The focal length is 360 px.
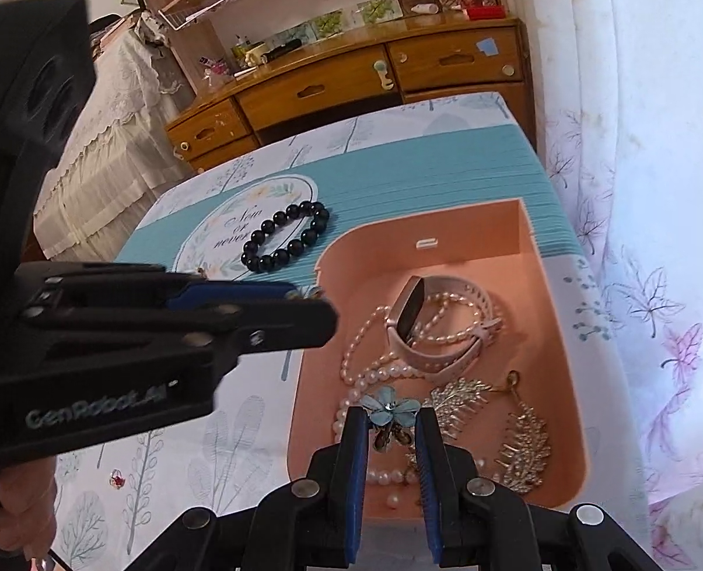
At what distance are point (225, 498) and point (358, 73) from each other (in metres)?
1.010

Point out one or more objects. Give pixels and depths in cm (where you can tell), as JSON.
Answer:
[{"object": "open peach jewelry box", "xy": [554, 340], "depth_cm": 15.0}, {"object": "tiny earring", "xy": [116, 479], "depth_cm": 23.4}, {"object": "watch", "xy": [410, 312], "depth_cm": 20.9}, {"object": "black bead bracelet", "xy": [286, 236]}]

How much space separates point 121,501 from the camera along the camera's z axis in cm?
21.8

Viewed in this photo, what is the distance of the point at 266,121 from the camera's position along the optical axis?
105.8 cm

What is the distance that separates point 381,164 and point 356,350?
0.810 feet

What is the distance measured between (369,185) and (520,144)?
0.558 ft

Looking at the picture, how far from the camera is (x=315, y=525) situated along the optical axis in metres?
0.063

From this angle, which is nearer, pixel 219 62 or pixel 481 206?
pixel 481 206

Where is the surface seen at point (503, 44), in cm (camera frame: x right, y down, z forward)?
(36.1, -63.9, 70.3)

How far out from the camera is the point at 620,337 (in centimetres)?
36.2

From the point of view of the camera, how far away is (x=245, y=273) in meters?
0.344

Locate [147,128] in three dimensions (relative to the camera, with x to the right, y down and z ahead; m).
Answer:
(-0.831, -0.656, 1.177)

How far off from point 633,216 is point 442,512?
0.361 meters

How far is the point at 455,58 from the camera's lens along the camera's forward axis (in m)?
0.773

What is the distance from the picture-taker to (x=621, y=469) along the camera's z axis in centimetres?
12.2

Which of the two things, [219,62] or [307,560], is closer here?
[307,560]

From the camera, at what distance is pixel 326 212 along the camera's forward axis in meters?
0.343

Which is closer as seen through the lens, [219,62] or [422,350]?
[422,350]
